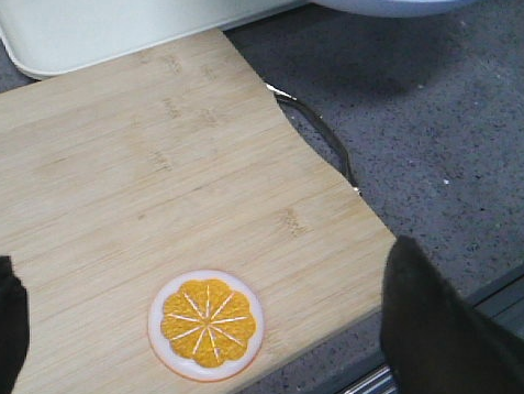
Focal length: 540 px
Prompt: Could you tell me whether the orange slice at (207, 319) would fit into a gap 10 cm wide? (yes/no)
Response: yes

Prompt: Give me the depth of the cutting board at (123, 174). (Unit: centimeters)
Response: 32.9 cm

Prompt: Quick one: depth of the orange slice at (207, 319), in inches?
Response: 10.7 in

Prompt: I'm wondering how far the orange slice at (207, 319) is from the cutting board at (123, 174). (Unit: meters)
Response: 0.107 m

